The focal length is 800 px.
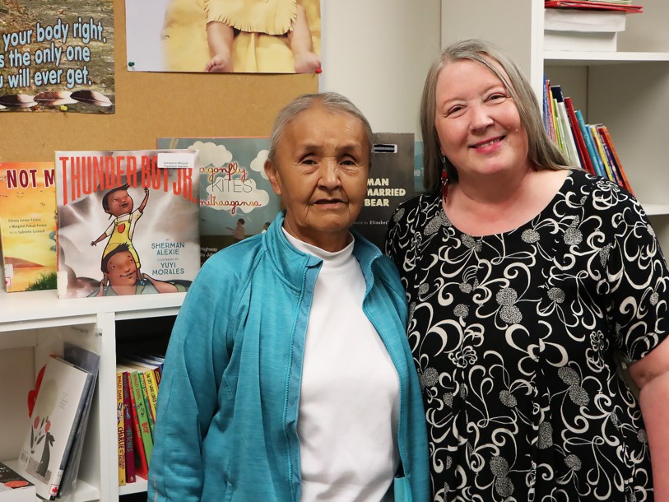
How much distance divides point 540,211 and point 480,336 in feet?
0.89

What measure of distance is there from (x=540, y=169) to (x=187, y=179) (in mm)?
789

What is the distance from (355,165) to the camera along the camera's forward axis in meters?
1.52

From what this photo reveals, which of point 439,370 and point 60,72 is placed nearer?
point 439,370

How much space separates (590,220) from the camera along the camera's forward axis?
1.48m

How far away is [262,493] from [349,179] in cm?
59

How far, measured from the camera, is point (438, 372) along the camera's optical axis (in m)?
1.51

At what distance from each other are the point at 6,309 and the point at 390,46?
1.25m

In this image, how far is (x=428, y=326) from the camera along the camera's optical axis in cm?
153

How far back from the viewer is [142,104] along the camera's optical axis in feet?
6.37

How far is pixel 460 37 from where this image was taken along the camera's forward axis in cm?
214

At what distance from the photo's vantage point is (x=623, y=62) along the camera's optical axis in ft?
7.32

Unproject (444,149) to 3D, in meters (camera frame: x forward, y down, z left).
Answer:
(1.57, -0.20, -0.22)

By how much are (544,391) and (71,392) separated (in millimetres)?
960

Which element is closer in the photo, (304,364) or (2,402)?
(304,364)

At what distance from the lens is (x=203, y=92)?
201 centimetres

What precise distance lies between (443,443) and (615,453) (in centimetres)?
31

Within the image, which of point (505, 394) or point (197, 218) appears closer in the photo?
point (505, 394)

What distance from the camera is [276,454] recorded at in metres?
1.41

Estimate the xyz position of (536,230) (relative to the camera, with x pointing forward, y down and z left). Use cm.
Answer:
(151, -4, -38)

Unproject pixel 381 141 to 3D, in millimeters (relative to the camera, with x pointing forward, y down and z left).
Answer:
(1946, -269, -115)
